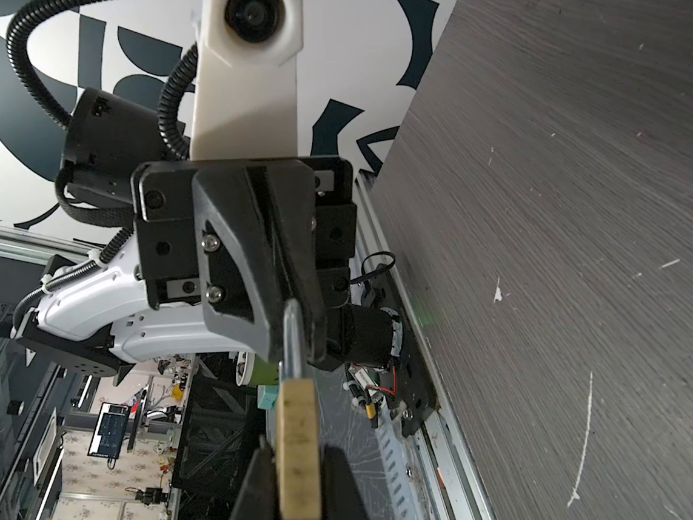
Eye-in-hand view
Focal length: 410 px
The distance from the camera to pixel (281, 281) is 13.1 cm.
The distance from the camera to pixel (522, 71) is 38.5 cm.
Of the two, pixel (616, 62) and pixel (673, 438), the farther is pixel (616, 62).
From the lens, pixel (605, 64) is about 30.7 cm away.
Pixel (539, 272) lies at roughly 32.8 cm from the camera.
